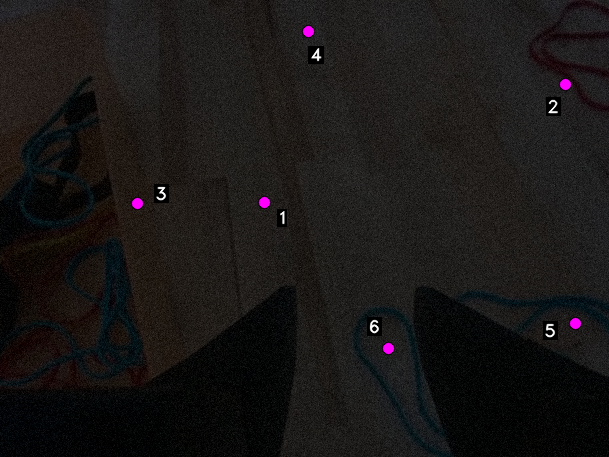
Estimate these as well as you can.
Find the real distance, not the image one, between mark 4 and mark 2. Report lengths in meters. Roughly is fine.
0.19 m
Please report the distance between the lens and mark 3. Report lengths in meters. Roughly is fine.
0.24 m
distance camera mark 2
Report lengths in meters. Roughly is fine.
0.28 m
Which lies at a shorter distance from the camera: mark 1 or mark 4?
mark 1
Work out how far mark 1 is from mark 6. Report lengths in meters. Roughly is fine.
0.11 m
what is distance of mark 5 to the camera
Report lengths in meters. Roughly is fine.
0.20 m
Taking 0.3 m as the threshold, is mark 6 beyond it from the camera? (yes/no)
no
